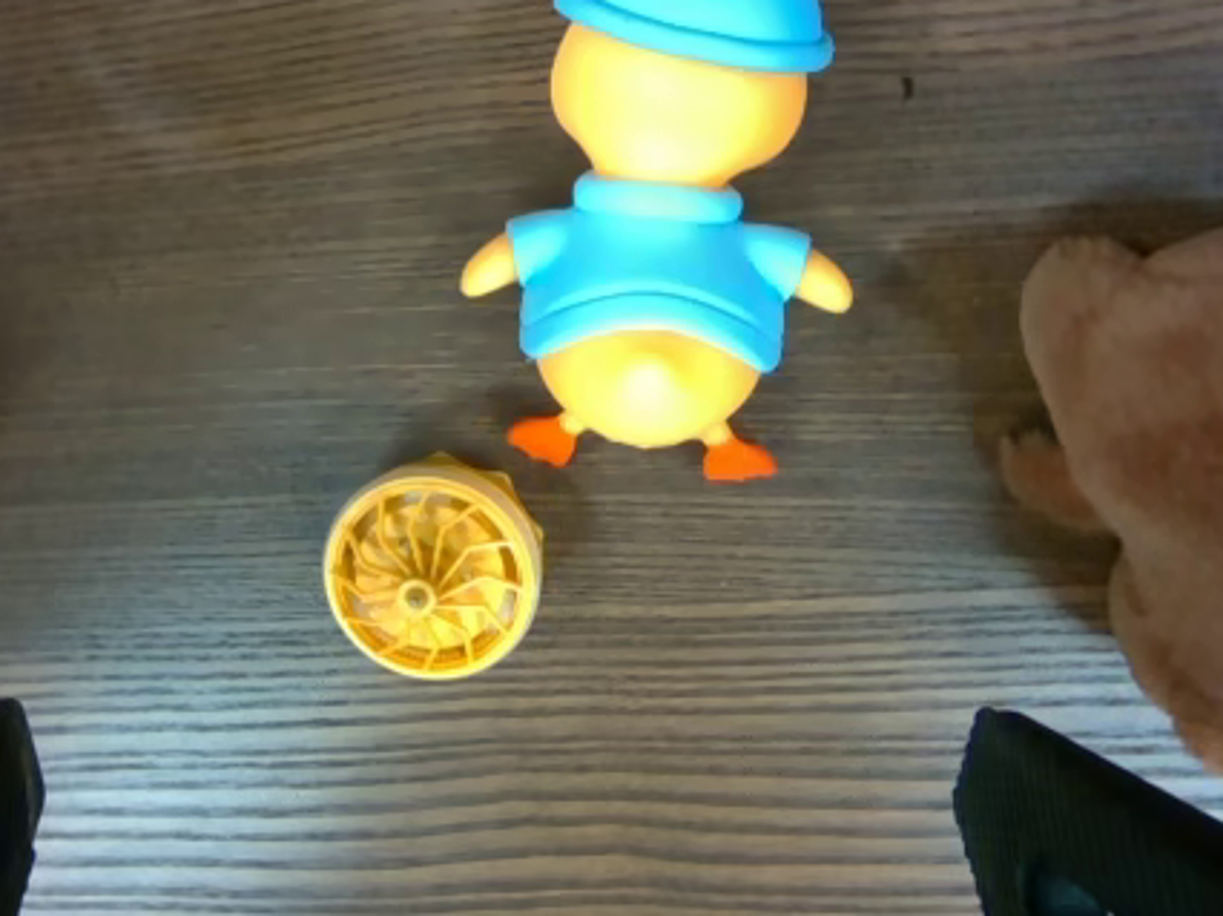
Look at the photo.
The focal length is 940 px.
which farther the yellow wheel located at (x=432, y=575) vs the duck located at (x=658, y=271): The yellow wheel.
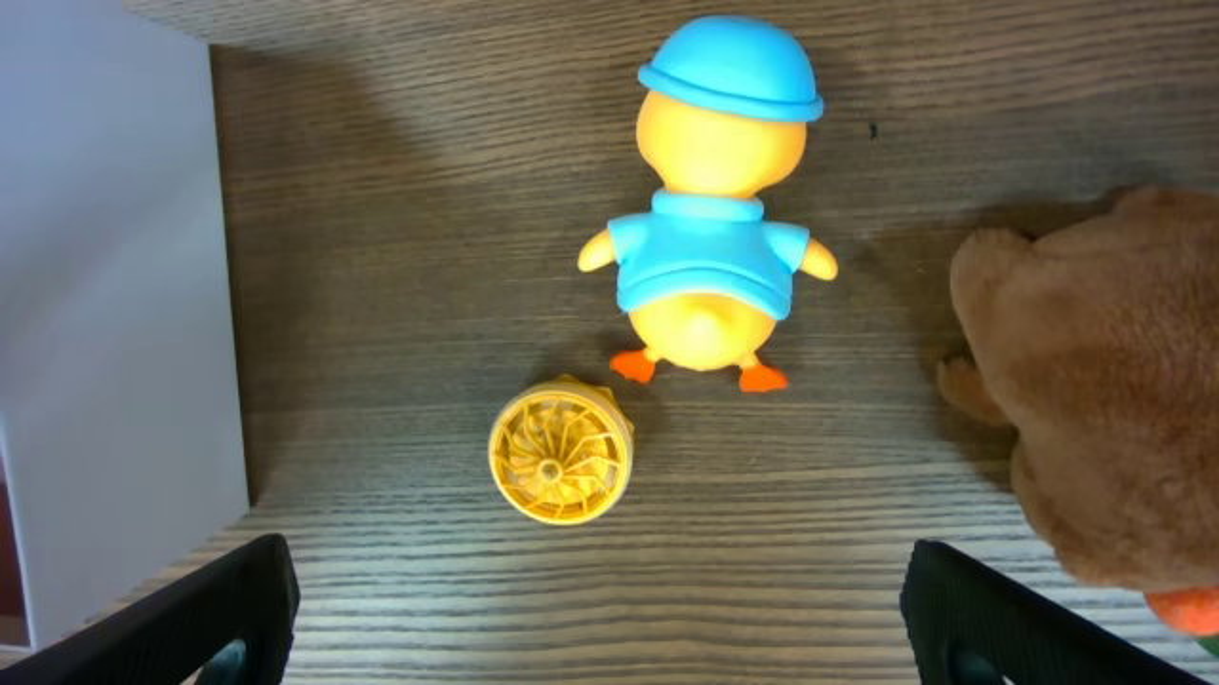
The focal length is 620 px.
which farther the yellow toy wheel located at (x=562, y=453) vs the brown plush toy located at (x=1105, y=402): The yellow toy wheel.
